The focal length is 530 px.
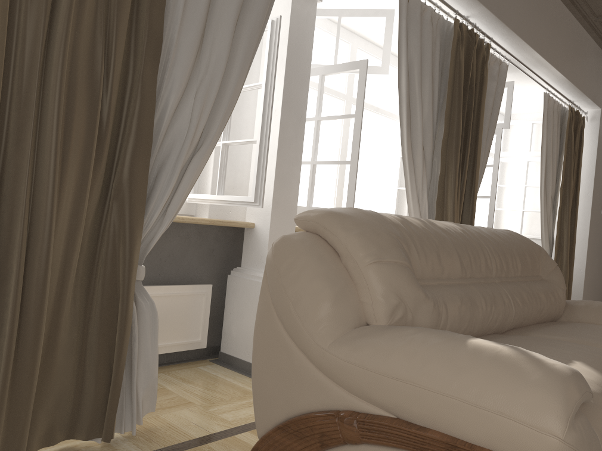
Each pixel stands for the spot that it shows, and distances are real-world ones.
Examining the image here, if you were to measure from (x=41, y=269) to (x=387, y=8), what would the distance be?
9.36 ft

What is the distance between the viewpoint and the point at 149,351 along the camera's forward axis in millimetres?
1922

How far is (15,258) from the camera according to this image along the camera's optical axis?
59.0 inches

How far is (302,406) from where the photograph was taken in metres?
1.59

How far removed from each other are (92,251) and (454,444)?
4.20ft

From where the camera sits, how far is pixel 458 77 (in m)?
3.32

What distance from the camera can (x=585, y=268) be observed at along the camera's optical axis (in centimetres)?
548

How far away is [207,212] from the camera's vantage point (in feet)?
9.82

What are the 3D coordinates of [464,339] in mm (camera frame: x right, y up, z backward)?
(428, -298, -1384)

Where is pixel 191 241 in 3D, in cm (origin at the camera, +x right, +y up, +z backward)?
(-60, -9, -292)

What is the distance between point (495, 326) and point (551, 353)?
383mm

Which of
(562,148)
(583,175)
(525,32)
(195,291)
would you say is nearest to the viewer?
(195,291)

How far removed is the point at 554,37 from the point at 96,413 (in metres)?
4.31

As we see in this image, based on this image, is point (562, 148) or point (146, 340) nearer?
point (146, 340)

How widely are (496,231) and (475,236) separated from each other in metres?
0.40

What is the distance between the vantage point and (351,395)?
1.47 m

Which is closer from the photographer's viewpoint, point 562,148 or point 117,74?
point 117,74

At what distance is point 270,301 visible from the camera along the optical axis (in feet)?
5.77

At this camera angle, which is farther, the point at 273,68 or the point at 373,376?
the point at 273,68

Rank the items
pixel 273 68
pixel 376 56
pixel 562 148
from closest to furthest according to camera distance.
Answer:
pixel 273 68, pixel 376 56, pixel 562 148

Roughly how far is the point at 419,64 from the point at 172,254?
1.79 metres

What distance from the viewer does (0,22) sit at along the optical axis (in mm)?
1443

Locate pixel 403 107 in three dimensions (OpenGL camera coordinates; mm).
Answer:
(598, 686, -3069)
